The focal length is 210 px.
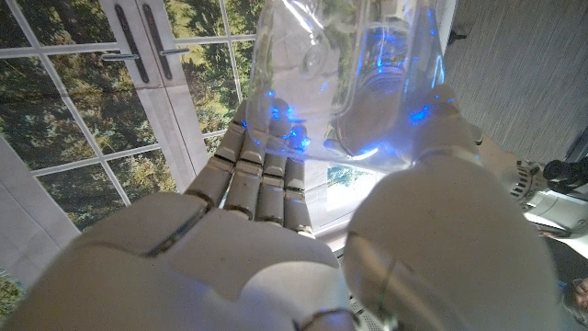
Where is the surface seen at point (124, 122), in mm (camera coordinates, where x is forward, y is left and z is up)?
(452, 381, 102)

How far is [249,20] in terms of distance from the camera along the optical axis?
48.5 centimetres

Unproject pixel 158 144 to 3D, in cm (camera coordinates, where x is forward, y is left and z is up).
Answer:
(50.0, 33.9, 6.3)

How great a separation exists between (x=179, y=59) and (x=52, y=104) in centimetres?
24.1

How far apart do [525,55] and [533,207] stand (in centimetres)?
220.0

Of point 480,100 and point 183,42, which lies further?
point 480,100

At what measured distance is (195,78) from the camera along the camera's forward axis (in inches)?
18.87

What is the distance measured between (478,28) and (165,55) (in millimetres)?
2469

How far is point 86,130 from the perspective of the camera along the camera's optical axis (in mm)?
428

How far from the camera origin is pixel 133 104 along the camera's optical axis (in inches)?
17.57

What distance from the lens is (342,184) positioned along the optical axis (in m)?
0.85

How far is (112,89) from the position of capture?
1.383 feet

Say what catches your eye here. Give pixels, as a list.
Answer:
- clear jar (344, 68)

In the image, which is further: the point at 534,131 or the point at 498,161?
the point at 534,131

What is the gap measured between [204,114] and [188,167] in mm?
141

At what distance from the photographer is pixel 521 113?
159.4 cm

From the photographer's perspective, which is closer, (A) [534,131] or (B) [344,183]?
(B) [344,183]

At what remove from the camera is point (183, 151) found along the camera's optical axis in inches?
20.92
